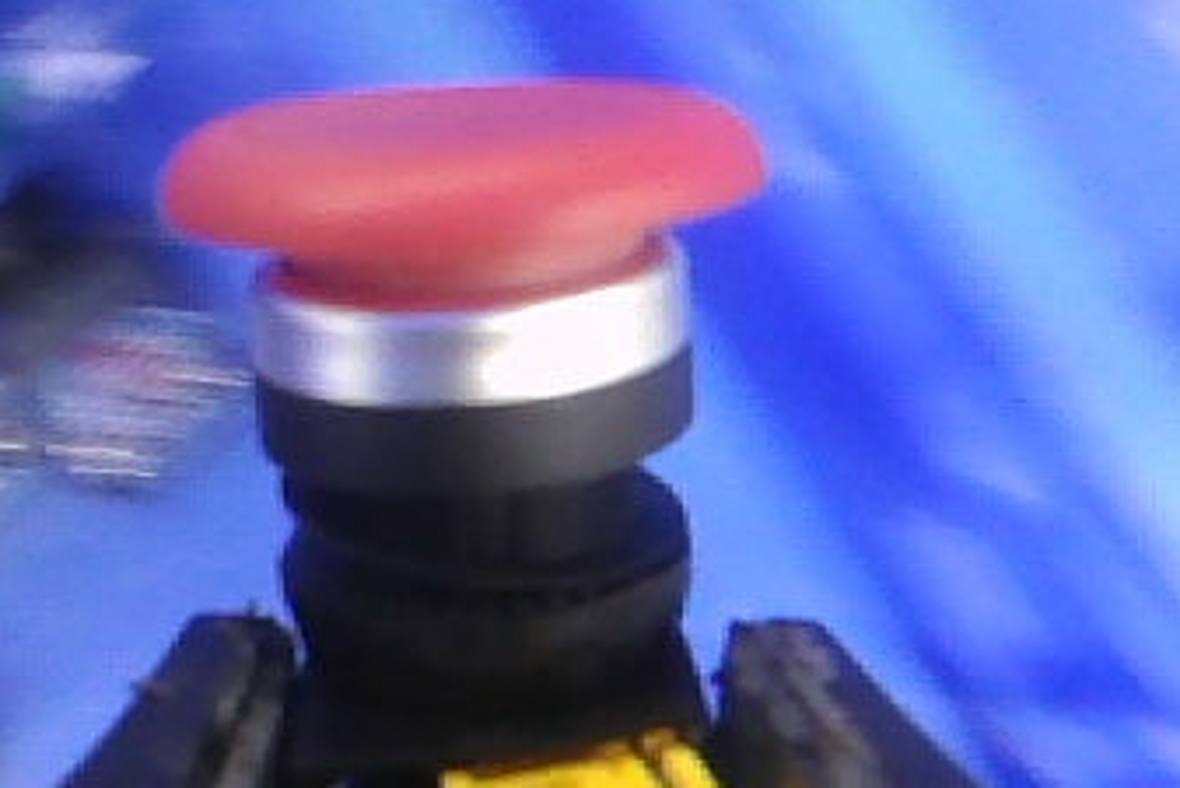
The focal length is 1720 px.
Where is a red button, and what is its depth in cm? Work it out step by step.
Location: (435, 194)
Edges: (166, 210), (761, 180)
Span in the image = √((761 − 166)² + (210 − 180)²) = 596 px
Real span ≈ 4.0 cm
Distance from the camera = focal length × real span ÷ span in the image = 1720 × 4.0 ÷ 596 = 11.5 cm
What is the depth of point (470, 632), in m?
0.116
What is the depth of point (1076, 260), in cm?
22.3
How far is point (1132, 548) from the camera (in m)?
0.214
